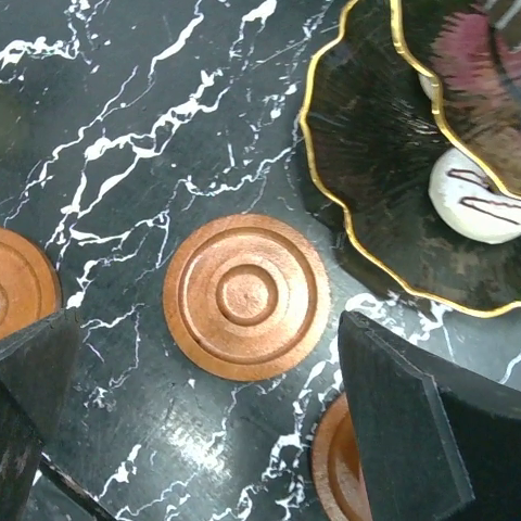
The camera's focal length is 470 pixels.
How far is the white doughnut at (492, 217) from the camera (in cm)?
28.1
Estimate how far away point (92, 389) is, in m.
0.313
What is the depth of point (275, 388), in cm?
30.8
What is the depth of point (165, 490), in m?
0.301
